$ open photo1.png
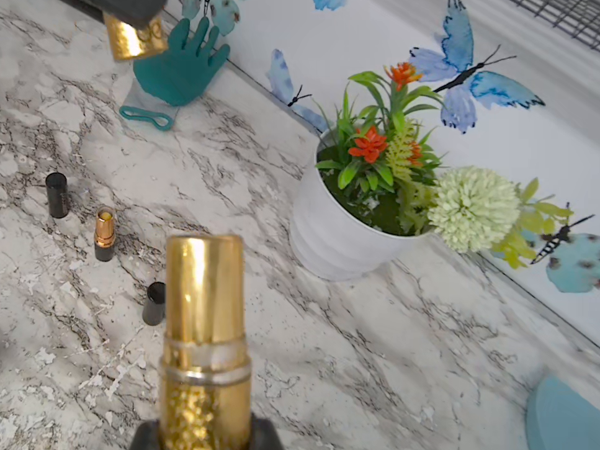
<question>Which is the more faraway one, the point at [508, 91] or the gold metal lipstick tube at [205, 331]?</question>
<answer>point at [508, 91]</answer>
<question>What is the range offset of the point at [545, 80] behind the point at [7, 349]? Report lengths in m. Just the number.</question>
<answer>0.192</answer>
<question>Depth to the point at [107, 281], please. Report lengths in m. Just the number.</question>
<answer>0.364</answer>
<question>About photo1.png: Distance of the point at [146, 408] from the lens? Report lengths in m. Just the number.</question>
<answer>0.327</answer>
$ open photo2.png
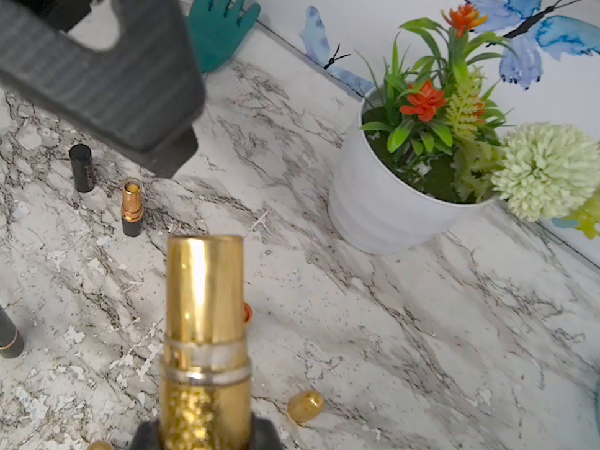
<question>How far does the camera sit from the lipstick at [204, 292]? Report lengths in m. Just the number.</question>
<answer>0.079</answer>
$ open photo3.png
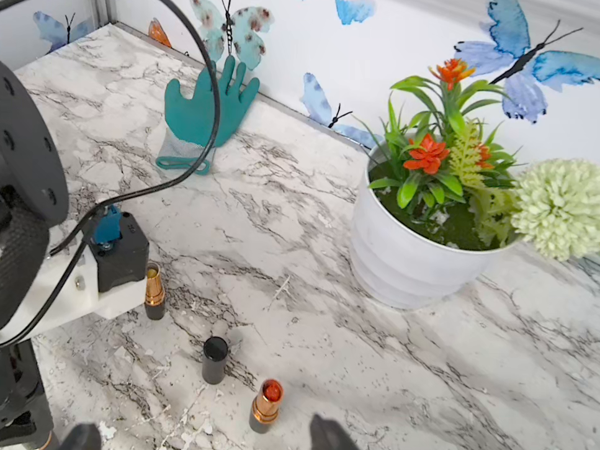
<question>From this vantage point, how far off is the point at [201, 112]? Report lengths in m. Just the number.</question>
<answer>0.546</answer>
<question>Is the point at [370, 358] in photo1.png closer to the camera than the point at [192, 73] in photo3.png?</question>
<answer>Yes.</answer>
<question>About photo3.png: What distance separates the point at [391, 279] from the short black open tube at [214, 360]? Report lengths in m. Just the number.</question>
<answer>0.170</answer>
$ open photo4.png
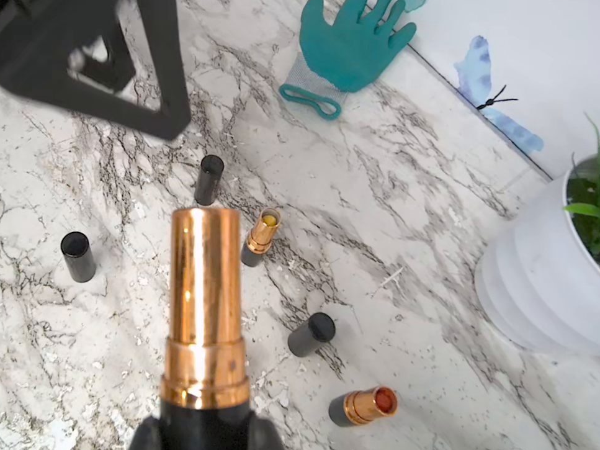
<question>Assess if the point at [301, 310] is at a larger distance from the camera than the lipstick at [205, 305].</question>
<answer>Yes.</answer>
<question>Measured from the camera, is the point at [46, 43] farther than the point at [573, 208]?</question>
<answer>No.</answer>
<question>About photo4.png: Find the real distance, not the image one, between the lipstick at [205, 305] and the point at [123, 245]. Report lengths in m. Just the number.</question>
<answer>0.269</answer>
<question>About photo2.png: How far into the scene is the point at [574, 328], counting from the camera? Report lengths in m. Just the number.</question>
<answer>0.493</answer>
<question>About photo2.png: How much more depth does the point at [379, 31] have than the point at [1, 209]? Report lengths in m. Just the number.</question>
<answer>0.221</answer>
